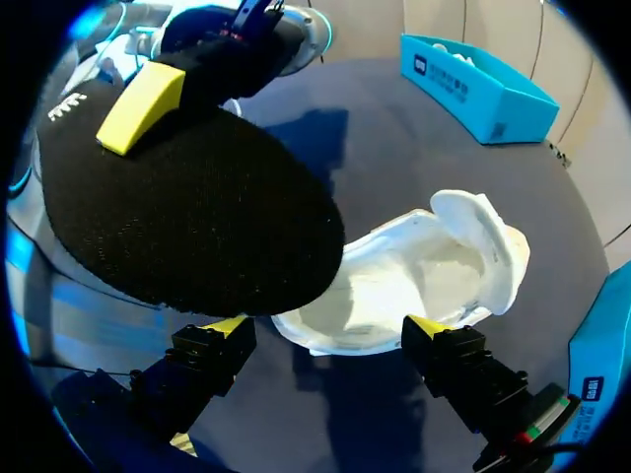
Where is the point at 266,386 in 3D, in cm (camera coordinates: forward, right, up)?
(19.6, -7.5, -17.3)

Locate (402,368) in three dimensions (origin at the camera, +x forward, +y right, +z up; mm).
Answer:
(187, 80, -138)

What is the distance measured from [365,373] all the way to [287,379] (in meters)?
0.089

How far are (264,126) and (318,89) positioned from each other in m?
0.194

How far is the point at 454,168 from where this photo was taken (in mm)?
278

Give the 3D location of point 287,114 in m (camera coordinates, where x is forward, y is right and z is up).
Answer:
(0.404, -0.097, 0.293)

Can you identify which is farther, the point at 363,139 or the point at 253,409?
the point at 363,139

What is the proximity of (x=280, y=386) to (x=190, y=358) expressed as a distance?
0.628 feet

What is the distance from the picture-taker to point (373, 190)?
281 millimetres

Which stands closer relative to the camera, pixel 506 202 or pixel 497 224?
pixel 497 224

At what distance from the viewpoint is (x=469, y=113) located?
0.928ft

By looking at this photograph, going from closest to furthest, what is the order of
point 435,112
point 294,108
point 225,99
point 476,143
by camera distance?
point 225,99 < point 476,143 < point 435,112 < point 294,108

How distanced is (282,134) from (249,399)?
17.81 inches

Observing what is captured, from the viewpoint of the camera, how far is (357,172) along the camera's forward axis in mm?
299

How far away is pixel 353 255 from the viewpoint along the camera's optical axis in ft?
0.531

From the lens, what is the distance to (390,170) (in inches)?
11.49

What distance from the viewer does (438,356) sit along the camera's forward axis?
68 mm

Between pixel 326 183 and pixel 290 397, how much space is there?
29.2 cm

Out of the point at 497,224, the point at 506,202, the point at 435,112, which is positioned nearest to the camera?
the point at 497,224

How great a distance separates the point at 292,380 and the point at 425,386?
15.2 cm

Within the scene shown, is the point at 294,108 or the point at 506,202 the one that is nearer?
the point at 506,202

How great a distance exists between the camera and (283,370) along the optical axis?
20.4 centimetres

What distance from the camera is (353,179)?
0.294 m
